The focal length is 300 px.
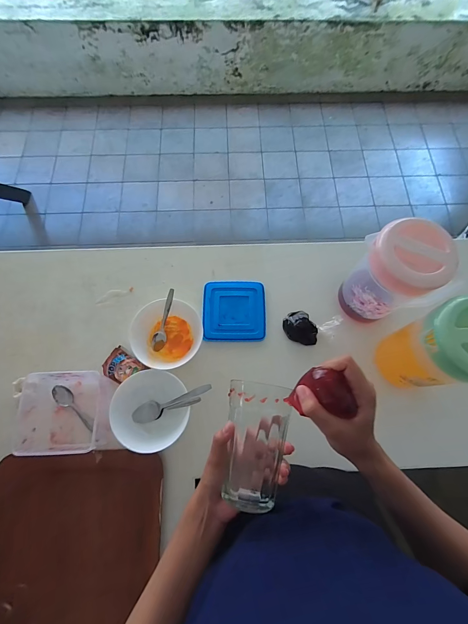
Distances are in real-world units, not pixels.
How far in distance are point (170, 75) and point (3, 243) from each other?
1.364 meters

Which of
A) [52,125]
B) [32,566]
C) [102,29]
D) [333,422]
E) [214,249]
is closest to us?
[333,422]

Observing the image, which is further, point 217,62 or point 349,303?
point 217,62

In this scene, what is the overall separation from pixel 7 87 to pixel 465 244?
8.262 feet

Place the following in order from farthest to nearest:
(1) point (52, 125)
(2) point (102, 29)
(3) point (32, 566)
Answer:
1. (1) point (52, 125)
2. (2) point (102, 29)
3. (3) point (32, 566)

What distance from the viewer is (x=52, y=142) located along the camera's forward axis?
1760 mm

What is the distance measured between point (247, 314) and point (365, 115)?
1.899 m

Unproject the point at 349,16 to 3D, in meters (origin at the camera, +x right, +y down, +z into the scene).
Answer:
(0.608, -1.552, 1.566)

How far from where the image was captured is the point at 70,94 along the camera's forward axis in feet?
6.041

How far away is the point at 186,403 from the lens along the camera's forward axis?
21.64 inches

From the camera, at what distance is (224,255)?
71.2 cm

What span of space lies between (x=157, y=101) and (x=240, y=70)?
1.775ft

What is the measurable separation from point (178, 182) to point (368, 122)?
4.064ft

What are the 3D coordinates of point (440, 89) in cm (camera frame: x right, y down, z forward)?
(135.7, -146.2, 196.5)

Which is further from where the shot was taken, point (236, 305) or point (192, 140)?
point (192, 140)

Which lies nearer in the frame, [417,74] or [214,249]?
[214,249]

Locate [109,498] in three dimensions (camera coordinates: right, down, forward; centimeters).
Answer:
(-22.3, 33.4, 53.4)

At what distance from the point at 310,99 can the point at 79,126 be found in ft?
4.779

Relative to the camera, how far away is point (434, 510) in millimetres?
307

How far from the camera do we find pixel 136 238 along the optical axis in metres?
1.615

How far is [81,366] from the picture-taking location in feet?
2.019

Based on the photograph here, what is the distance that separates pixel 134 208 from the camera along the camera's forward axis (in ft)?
5.360

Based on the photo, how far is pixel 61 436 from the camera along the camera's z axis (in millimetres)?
575
